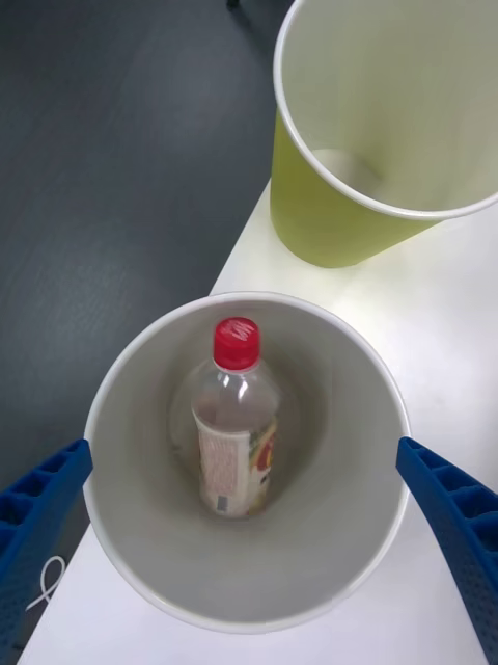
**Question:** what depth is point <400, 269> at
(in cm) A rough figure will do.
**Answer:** 52 cm

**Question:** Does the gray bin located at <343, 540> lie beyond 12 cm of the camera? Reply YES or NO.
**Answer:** YES

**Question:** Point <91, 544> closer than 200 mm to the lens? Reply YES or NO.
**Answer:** NO

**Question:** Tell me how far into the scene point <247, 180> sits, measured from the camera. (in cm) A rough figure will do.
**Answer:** 128 cm

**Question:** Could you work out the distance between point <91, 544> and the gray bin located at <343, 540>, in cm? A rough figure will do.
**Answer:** 30 cm

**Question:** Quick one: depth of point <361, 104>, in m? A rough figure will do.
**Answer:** 0.42 m

